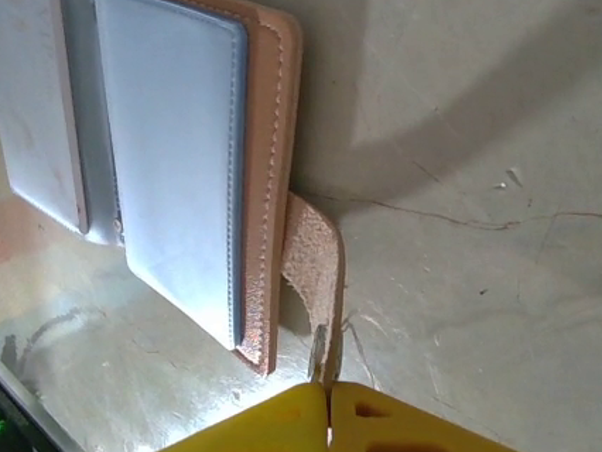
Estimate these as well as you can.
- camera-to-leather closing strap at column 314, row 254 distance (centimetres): 14
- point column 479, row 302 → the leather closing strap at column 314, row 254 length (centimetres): 4
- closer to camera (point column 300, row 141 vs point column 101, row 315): point column 300, row 141
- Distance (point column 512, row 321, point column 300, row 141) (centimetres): 6
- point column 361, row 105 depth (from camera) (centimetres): 12
